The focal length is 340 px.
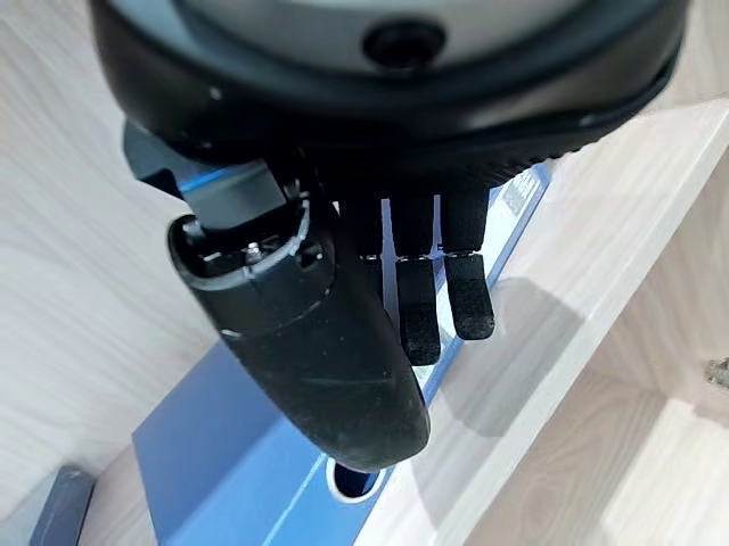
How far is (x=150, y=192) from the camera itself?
32.8 cm

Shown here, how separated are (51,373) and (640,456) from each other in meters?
0.604

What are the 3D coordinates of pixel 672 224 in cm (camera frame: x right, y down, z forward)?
(14.0, -2.6, 15.5)

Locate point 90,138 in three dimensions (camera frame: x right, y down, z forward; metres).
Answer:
(-0.241, -0.128, 0.306)

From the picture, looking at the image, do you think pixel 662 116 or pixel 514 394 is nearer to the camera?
pixel 514 394

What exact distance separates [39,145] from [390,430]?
379 mm

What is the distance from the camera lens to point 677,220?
0.512 feet

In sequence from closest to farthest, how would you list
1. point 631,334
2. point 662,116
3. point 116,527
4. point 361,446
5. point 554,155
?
point 554,155
point 361,446
point 662,116
point 116,527
point 631,334

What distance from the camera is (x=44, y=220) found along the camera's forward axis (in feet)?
0.970

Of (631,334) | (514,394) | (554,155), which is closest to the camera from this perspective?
(554,155)

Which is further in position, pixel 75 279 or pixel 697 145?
pixel 75 279

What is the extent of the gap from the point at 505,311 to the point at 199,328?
31.6 cm

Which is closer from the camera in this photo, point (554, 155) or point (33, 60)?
point (554, 155)

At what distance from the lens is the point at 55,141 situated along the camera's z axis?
29.5cm

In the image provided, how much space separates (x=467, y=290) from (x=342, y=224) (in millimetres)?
78

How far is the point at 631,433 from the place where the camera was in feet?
1.307

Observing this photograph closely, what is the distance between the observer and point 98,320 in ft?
1.065

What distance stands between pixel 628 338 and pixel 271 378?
0.430 metres

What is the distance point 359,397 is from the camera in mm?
77

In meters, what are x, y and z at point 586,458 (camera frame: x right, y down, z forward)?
(0.267, 0.211, 0.412)

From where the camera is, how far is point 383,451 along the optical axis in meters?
0.089

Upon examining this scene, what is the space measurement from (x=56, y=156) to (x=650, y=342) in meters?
0.582

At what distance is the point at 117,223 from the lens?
0.319 metres
